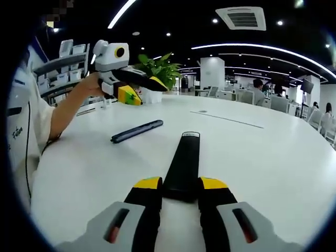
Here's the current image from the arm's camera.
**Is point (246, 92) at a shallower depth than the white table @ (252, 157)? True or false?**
False.

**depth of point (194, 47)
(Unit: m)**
3.709 metres.

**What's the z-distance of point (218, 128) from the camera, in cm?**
28.7 centimetres.

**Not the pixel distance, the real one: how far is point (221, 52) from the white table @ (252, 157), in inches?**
230.3 inches.

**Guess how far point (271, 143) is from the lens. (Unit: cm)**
19.2 centimetres.

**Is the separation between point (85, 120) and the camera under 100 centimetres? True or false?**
True.

